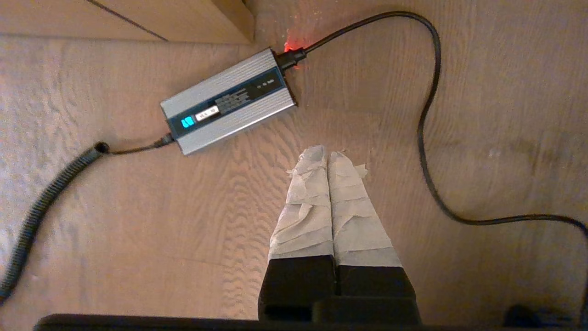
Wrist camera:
Prompt: What's the camera's distance to the surface at (x=560, y=65)?
Response: 47.7 cm.

Prompt: Please tell me the depth of the surface at (x=132, y=141) as seen from the camera.
Response: 58.6 cm.

Prompt: From the camera's point of view, is the surface at (x=494, y=288) or the surface at (x=113, y=226) farther away?
Response: The surface at (x=113, y=226).

Prompt: Measure the surface at (x=421, y=223) to the surface at (x=113, y=226), straight line.
Response: 61.9 cm.

Prompt: Give me the depth of the surface at (x=503, y=248).
Response: 52.6 cm.

Prompt: How far is the surface at (x=114, y=167) from me, looking through this camera?
Response: 60.1 cm.

Prompt: the camera and the surface at (x=421, y=223) more than 100 cm apart? Answer yes or no.
Response: No.

